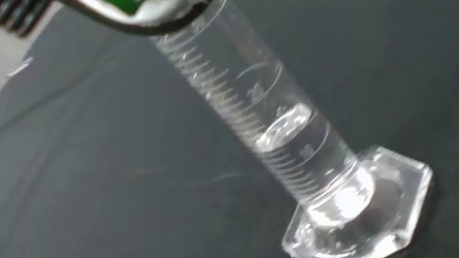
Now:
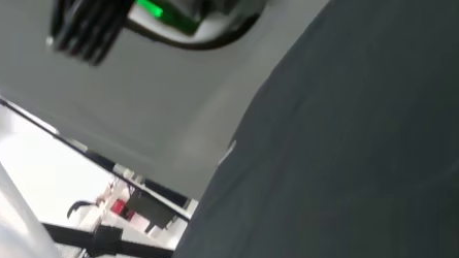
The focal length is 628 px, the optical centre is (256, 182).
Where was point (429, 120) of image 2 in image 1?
[210, 128]
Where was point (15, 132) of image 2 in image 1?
out of view
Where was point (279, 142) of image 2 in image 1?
[80, 84]
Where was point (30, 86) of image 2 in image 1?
out of view
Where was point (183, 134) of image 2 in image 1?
out of view
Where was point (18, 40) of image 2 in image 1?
out of view
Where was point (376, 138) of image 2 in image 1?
[168, 125]
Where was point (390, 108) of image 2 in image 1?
[183, 100]
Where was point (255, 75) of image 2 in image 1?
out of view
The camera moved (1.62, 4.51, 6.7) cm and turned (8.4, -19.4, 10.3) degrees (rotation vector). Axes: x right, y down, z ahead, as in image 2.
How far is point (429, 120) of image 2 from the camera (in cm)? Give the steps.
Same point in image 1: (210, 128)
Lens distortion: small
Corrected for the turn = (210, 128) rotated by (-8.4, 19.4, -10.3) degrees = (425, 210)
Parallax in y = 210 − 120 = 90 px
Pixels from centre = 210 − 182 = 28 px
Depth = (focal length × move down − pixels from centre × move ahead) / parallax = (628 × 4.51 − 28 × 6.7) / 90 = (2832.28 − 187.6) / 90 = 2644.68 / 90 = 29.4 cm
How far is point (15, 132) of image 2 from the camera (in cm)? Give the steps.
Same point in image 1: out of view, so can't triangulate
Depth ≈ 419.1 cm
